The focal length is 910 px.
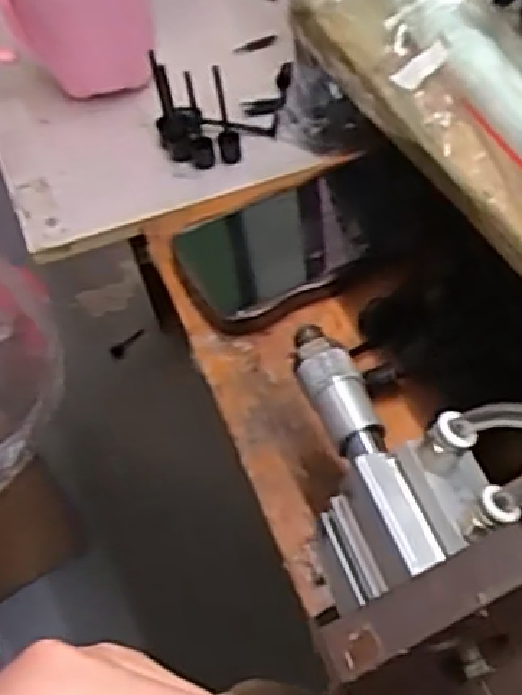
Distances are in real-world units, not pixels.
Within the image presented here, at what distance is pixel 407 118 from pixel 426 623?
203mm

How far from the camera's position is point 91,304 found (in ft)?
5.077

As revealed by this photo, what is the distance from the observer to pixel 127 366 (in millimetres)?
1424

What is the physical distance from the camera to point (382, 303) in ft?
1.560

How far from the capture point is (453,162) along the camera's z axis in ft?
1.142

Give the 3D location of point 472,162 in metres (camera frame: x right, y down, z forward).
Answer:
(0.081, -0.070, 0.344)

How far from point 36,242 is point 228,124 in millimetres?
139

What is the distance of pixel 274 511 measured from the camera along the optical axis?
41.3 centimetres

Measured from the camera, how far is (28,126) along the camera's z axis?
2.057 feet

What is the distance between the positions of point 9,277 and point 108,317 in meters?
0.405

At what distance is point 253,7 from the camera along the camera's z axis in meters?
0.688

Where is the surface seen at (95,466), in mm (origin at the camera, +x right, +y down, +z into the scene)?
(-237, 177, 1368)

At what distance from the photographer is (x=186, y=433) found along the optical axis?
4.446ft

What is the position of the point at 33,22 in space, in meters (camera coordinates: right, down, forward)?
(-0.136, -0.198, 0.591)

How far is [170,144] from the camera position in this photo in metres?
0.585
